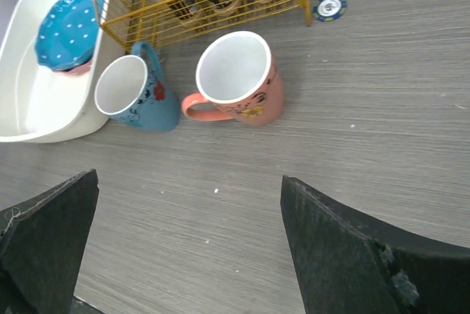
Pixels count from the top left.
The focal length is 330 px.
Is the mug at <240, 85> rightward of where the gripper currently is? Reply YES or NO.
YES

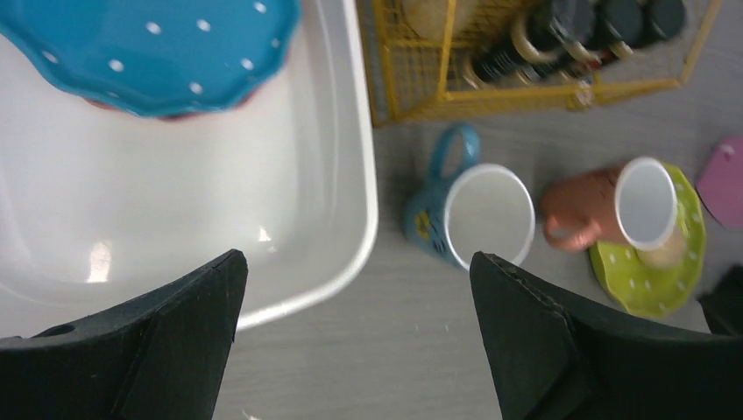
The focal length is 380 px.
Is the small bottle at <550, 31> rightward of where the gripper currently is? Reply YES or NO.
YES

